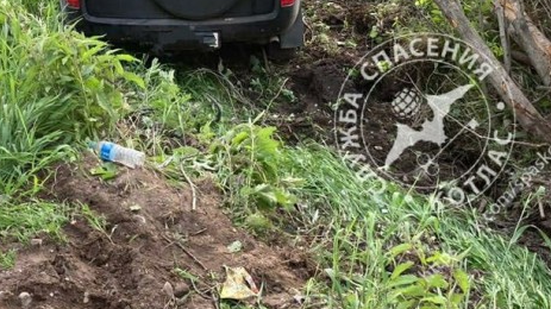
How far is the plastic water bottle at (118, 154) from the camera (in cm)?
377.3
